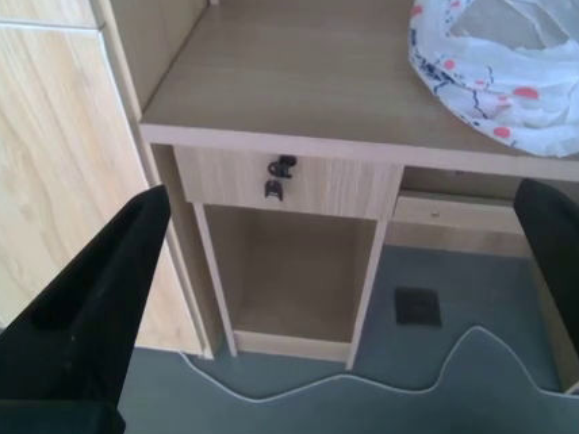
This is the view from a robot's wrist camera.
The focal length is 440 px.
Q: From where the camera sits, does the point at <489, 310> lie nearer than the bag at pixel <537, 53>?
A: no
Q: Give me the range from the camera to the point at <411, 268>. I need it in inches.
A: 44.7 in
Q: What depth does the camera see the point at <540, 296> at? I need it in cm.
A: 108.5 cm
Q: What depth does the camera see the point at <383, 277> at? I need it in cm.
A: 112.3 cm
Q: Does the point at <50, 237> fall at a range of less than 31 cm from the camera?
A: no
